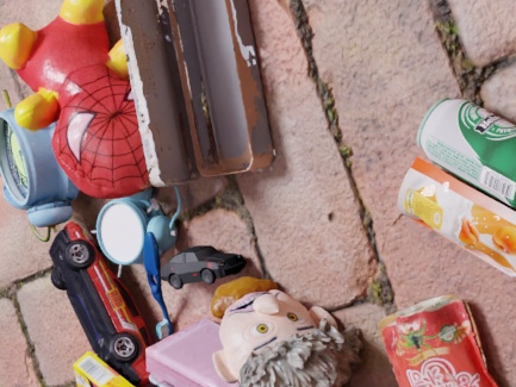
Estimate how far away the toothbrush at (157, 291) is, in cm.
109.5
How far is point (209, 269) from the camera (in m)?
1.034
